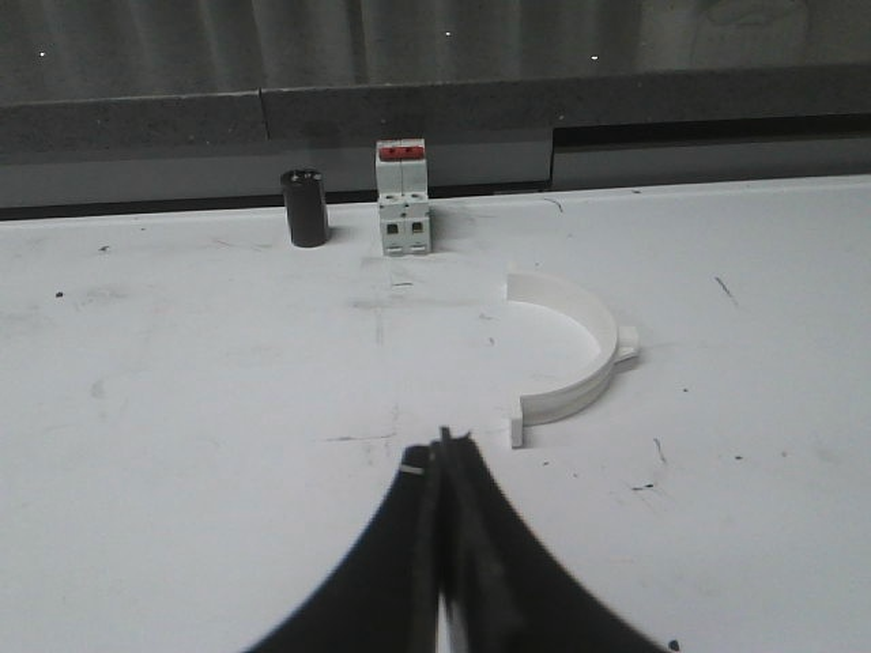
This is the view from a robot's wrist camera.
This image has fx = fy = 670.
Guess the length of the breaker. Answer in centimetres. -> 7.9 centimeters
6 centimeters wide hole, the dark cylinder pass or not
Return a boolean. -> True
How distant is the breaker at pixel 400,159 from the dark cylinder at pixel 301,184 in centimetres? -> 7.3 centimeters
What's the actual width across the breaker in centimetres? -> 3.4 centimeters
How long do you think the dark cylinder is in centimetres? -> 5.5 centimeters
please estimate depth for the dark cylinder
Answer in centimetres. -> 47.6 centimeters
